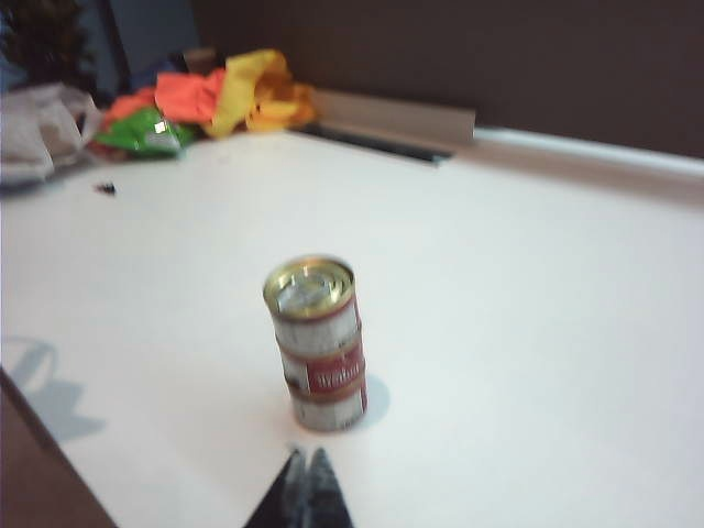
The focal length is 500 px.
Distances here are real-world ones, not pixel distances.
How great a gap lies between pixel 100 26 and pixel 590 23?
3108 mm

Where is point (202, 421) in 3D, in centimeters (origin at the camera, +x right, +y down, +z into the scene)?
(-10.8, 11.1, 34.9)

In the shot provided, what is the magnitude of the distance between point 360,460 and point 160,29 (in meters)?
3.472

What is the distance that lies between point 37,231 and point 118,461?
437 mm

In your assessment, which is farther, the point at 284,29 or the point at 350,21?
the point at 284,29

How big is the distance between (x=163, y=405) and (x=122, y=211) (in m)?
0.393

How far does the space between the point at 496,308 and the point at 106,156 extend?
2.443ft

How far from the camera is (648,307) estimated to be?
0.418m

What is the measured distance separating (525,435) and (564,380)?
6.1 cm

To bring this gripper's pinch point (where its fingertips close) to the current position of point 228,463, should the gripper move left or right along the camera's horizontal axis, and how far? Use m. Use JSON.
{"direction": "left", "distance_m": 0.073}

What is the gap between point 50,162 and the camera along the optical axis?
0.767m

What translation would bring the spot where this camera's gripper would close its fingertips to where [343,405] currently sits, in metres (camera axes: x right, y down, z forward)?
(0.000, 0.055, 0.226)

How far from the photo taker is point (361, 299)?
18.06 inches

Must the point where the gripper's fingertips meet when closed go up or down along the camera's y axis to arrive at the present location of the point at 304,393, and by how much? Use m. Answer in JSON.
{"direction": "down", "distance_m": 0.045}

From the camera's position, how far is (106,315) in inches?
18.44

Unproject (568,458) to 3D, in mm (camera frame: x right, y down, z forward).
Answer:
(126, 118, 303)

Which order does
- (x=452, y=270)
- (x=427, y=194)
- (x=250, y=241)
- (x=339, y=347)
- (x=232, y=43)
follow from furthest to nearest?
(x=232, y=43) > (x=427, y=194) > (x=250, y=241) > (x=452, y=270) > (x=339, y=347)

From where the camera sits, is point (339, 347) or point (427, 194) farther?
point (427, 194)

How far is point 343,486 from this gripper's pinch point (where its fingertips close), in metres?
0.223

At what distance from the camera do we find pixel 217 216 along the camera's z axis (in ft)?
2.098

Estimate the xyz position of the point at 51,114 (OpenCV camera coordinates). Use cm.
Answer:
(-46.9, -22.5, 76.7)

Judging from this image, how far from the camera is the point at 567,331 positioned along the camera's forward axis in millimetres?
400

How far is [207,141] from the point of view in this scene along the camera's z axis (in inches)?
36.07

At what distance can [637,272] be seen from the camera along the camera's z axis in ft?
1.522

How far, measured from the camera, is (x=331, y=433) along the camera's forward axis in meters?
0.331

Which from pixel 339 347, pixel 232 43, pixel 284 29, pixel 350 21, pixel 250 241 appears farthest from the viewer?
pixel 232 43
